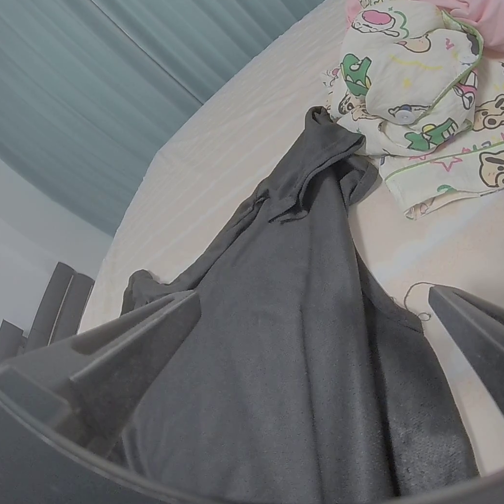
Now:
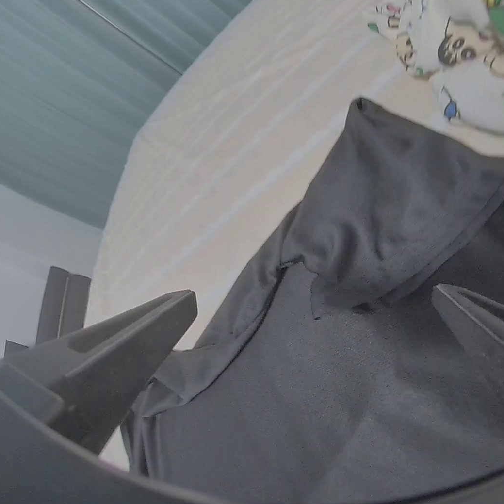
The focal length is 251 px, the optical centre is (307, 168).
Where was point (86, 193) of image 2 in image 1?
[102, 200]
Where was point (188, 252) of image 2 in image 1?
[184, 234]
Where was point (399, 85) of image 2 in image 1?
hidden
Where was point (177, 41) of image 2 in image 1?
[202, 75]
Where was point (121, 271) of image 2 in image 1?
[129, 257]
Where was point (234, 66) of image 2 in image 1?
[241, 104]
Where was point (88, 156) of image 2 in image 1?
[109, 166]
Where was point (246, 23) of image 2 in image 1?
[257, 68]
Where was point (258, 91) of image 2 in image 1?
[251, 126]
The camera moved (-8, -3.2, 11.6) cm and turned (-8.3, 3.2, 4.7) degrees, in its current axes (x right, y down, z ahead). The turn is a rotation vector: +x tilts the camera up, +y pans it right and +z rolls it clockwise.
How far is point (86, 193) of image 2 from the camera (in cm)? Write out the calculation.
Same point in image 1: (102, 200)
Lens distortion: too large to triangulate
Estimated depth ≈ 159.7 cm
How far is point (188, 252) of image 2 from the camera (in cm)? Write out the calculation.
Same point in image 1: (184, 234)
Lens distortion: too large to triangulate
Estimated depth ≈ 29.3 cm
